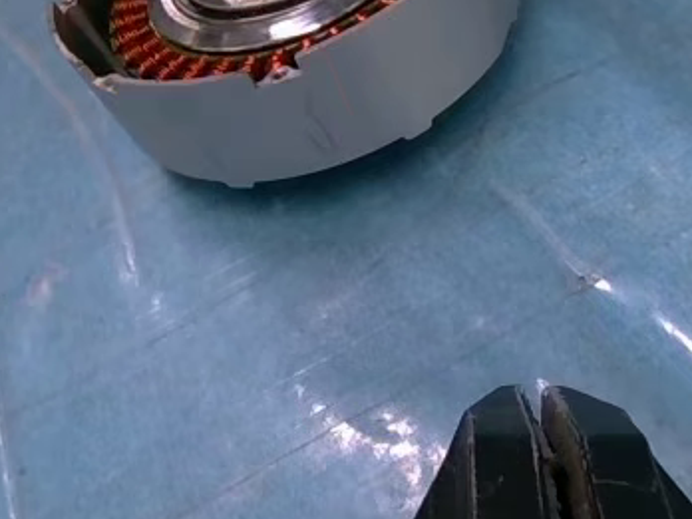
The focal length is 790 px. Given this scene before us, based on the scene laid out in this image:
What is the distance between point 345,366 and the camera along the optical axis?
0.14 metres

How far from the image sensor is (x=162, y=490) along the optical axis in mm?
135

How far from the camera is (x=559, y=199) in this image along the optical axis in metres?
0.14

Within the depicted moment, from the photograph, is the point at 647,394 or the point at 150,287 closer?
the point at 647,394

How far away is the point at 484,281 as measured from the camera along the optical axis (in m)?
0.13

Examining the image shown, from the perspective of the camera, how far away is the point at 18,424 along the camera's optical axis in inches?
6.10

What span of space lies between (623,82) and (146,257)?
0.10 m

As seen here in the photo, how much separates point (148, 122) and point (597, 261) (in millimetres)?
83

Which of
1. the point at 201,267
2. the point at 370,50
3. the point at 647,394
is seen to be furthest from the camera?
the point at 201,267

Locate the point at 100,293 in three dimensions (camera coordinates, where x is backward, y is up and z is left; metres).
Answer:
(-0.169, -0.008, 0.050)

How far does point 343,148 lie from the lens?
14.4 centimetres

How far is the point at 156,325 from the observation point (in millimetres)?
158

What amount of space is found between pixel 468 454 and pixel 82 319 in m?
0.11

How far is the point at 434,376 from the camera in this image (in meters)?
0.13

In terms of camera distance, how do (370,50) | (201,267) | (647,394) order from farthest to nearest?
(201,267) → (370,50) → (647,394)

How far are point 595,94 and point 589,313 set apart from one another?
49mm

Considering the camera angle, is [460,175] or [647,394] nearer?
[647,394]

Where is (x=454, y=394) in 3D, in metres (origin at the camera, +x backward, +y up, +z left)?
(-0.124, -0.022, -0.017)

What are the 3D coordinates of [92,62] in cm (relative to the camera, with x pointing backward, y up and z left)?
(-16.3, 3.7, 4.8)

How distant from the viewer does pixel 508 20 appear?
5.95 inches

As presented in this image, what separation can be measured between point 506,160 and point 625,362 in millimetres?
49

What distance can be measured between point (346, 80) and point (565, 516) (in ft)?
0.28

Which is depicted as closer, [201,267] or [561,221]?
[561,221]
